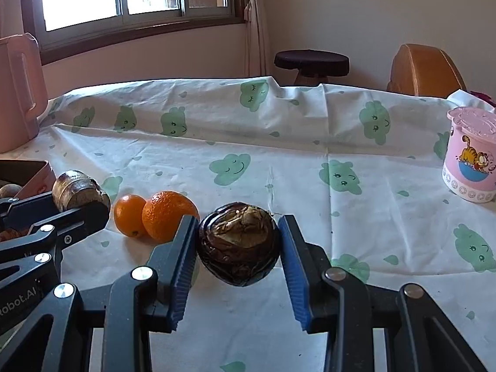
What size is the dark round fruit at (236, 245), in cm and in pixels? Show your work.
Real size: about 3.5 cm
Edge pixels: (202, 263), (277, 225)
Size in the image = sqrt((277 - 202)^2 + (263 - 225)^2) = 84 px
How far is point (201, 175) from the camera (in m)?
0.297
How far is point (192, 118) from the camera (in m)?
0.378
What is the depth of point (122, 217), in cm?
20.7
